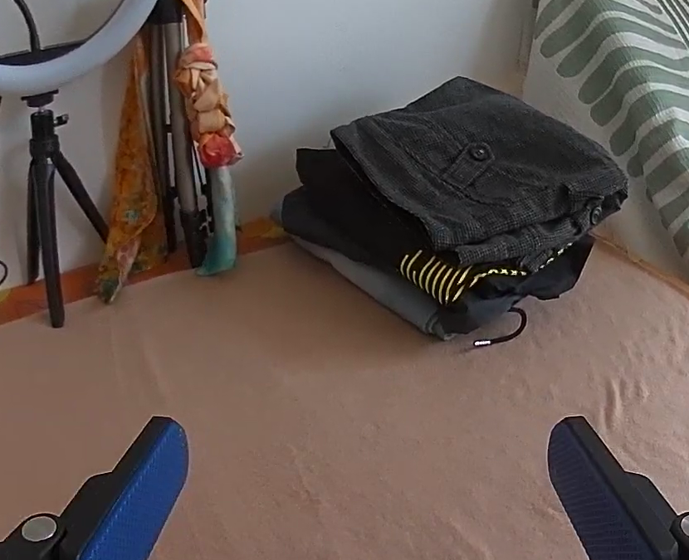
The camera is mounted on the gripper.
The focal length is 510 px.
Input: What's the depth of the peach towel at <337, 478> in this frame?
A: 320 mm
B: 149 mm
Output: A
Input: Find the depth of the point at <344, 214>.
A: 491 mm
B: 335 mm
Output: A
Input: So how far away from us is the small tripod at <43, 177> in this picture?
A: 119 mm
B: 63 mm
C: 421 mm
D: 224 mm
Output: C
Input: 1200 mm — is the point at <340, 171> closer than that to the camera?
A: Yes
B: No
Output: A
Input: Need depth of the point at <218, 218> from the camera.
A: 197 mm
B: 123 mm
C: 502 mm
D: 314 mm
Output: C
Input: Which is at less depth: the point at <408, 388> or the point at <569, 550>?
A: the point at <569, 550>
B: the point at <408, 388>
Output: A
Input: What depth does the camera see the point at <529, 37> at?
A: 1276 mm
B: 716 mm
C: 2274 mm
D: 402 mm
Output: B
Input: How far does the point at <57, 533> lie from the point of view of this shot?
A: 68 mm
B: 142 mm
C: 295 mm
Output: A
